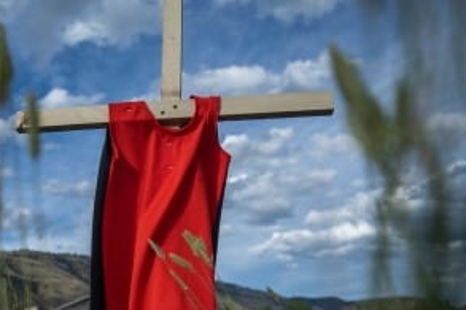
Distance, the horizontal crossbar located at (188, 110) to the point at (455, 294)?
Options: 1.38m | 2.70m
1.38m
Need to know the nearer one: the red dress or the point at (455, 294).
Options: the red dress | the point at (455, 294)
the point at (455, 294)
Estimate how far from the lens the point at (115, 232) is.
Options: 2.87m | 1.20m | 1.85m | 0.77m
1.85m
